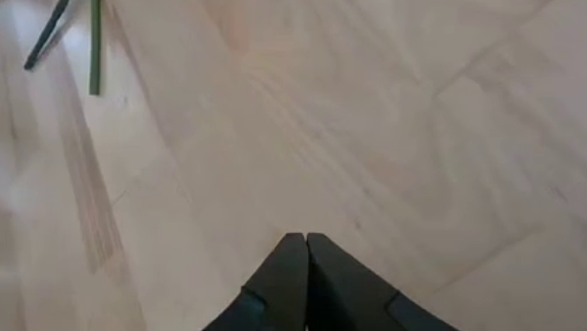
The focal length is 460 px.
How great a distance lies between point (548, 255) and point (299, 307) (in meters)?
0.07

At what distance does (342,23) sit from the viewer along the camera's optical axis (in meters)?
0.15

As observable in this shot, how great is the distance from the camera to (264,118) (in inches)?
6.60

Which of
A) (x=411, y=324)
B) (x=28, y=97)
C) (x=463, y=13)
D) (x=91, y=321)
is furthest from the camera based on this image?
(x=28, y=97)

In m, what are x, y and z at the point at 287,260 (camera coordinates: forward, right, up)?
(0.086, -0.001, -0.018)

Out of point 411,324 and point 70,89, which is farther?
point 70,89

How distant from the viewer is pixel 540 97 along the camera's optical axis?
117mm

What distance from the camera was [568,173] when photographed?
0.11 m

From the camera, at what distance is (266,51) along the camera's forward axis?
17.3cm

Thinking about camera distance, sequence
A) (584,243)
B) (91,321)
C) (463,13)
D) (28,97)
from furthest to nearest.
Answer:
(28,97) → (91,321) → (463,13) → (584,243)

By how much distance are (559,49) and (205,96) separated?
0.413ft

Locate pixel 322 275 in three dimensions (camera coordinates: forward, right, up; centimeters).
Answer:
(8.2, 0.5, -2.0)

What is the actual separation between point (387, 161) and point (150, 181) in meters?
0.11

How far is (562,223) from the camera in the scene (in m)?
0.11

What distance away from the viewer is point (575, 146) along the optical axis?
11.1 cm

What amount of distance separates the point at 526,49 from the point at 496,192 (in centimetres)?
3.8

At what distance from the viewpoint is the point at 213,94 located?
185mm

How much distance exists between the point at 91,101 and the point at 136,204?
76 mm

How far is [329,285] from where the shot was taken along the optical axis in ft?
0.26

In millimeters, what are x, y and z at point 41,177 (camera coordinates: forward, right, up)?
(256, -150, -7)

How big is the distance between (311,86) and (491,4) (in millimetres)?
59

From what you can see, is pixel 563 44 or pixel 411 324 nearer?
pixel 411 324

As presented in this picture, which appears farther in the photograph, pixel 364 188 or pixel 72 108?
pixel 72 108
